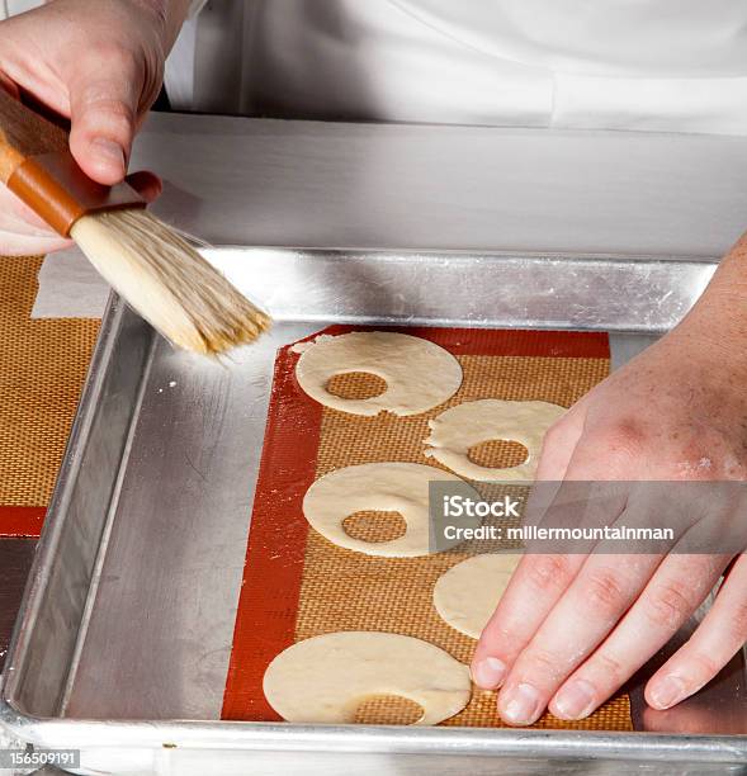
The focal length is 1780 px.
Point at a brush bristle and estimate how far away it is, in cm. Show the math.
Pixel: (168, 280)
Opposite edges: (84, 217), (249, 341)
Size in the image = √((249 - 84)² + (341 - 217)²) = 206 px
Physical size ≈ 8.3 cm
Distance from the camera = focal length · physical size / size in the image = 1780 · 8.3 / 206 = 71.7 cm
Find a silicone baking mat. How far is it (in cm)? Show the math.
Pixel: (360, 581)
Opposite edges: (239, 718), (513, 330)
Size in the image = √((513 - 239)² + (718 - 330)²) = 475 px
Physical size ≈ 21.0 cm
Distance from the camera = focal length · physical size / size in the image = 1780 · 21.0 / 475 = 78.7 cm
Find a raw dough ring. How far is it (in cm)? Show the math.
Pixel: (363, 676)
Opposite edges: (264, 679), (467, 676)
Size in the image = √((467 - 264)² + (679 - 676)²) = 203 px
Physical size ≈ 8.2 cm
Distance from the camera = focal length · physical size / size in the image = 1780 · 8.2 / 203 = 71.9 cm
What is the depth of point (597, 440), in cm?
67.3
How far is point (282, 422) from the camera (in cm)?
84.2
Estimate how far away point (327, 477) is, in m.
0.812
